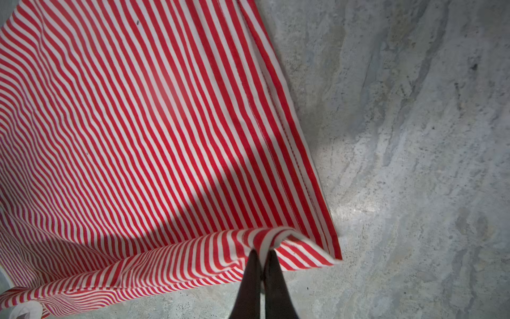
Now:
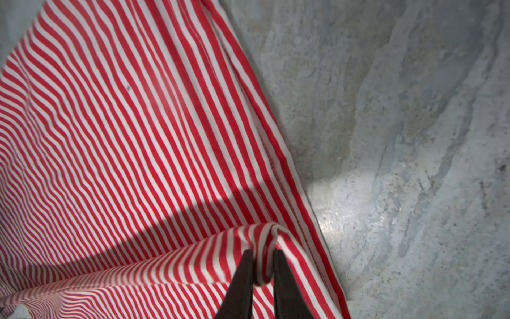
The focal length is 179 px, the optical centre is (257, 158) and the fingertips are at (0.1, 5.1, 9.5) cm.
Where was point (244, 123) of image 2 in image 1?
[244, 51]
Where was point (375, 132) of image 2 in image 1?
[362, 41]
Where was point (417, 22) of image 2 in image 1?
out of view
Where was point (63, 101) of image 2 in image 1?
[74, 39]
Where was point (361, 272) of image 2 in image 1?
[350, 185]
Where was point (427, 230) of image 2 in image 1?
[408, 136]
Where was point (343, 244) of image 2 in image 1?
[333, 158]
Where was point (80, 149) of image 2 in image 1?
[89, 88]
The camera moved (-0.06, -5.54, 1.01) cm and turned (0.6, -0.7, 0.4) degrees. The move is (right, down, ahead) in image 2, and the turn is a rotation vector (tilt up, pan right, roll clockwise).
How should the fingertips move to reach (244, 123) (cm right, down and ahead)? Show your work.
In image 1: (244, 51)
Lens distortion: small, but non-square pixels can throw off triangulation
Depth by eye ≈ 11.9 cm
Right of the camera = (x - centre x) × depth / focal length = (244 - 257) × 11.9 / 179 = -0.9 cm
Down from the camera = (y - centre y) × depth / focal length = (123 - 158) × 11.9 / 179 = -2.3 cm
Offset = (right, down, depth) - fingertips = (-0.9, -2.3, 11.9) - (0.1, 5.1, 9.5) = (-1.0, -7.4, 2.4) cm
Is that point where the fingertips would close? no
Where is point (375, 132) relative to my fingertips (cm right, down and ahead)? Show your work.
In image 1: (362, 41)
Lens distortion: small
Corrected for the turn = (362, 41) rotated by (-0.6, 0.7, -0.4) degrees = (363, 42)
Disparity in y = 42 - 132 = -90 px
Pixels from centre = 42 - 158 = -116 px
Depth = (focal length × move down - pixels from centre × move ahead) / disparity = (179 × (-5.54) - (-116) × 1.01) / (-90) = (-991.66 - (-117.16)) / (-90) = -874.5 / (-90) = 9.7 cm
Right of the camera = (x - centre x) × depth / focal length = (375 - 257) × 9.7 / 179 = 6.4 cm
Down from the camera = (y - centre y) × depth / focal length = (132 - 158) × 9.7 / 179 = -1.4 cm
Offset = (right, down, depth) - fingertips = (6.4, -1.4, 9.7) - (0.1, 5.1, 9.5) = (6.3, -6.5, 0.2) cm
Is that point where the fingertips would close? no
